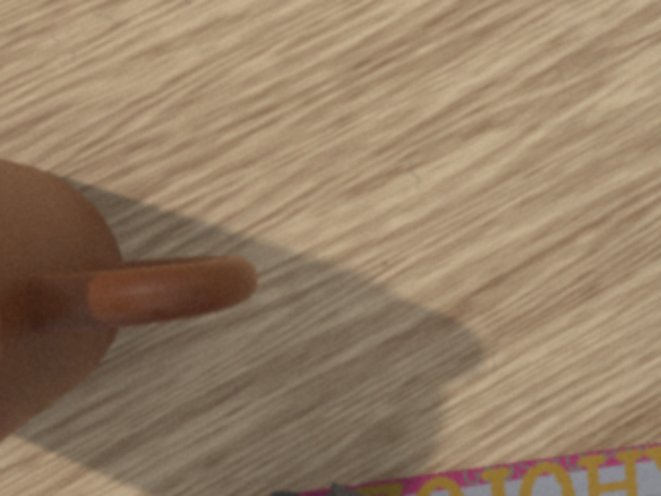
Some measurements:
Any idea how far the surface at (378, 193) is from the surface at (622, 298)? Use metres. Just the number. 0.078
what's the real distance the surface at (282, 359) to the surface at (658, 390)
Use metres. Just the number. 0.111
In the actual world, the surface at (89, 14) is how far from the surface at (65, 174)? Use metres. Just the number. 0.042
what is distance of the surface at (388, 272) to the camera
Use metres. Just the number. 0.237
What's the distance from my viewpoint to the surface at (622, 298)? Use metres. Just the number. 0.241
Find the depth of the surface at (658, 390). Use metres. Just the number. 0.242
